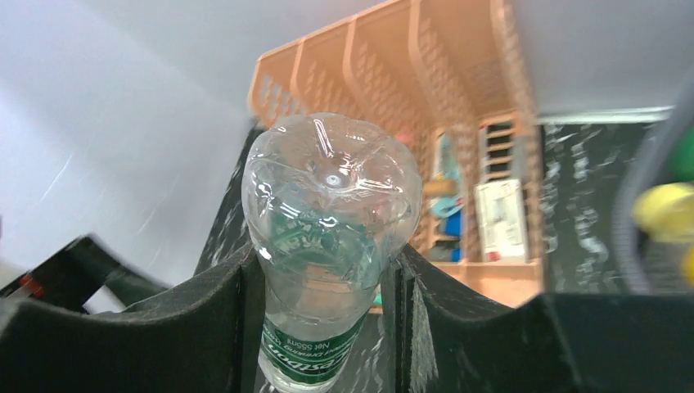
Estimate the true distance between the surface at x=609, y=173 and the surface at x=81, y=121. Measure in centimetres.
~85.9 centimetres
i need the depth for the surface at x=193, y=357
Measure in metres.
~0.067 metres
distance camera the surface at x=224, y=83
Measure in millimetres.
~788 millimetres
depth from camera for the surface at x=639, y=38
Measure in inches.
~15.5 inches
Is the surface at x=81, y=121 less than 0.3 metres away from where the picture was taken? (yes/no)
no
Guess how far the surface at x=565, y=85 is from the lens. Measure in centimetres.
~47.6 centimetres
